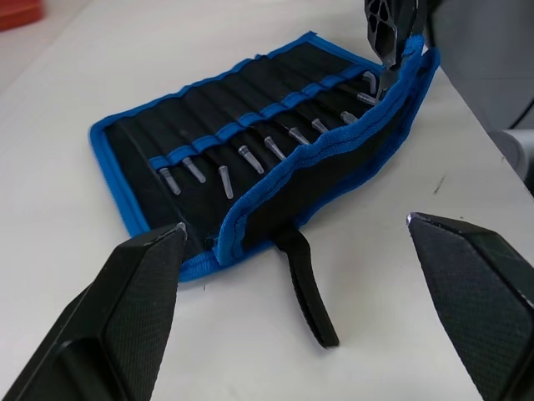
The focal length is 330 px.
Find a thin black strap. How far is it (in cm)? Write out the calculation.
Location: (288, 238)
Edges: (284, 227), (334, 346)
Size in the image = √((334 - 284)² + (346 - 227)²) = 129 px
Physical size ≈ 6.1 cm
Distance = focal length · physical size / size in the image = 330 · 6.1 / 129 = 15.6 cm
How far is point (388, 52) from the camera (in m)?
0.19
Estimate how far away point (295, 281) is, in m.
0.15
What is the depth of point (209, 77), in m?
0.28
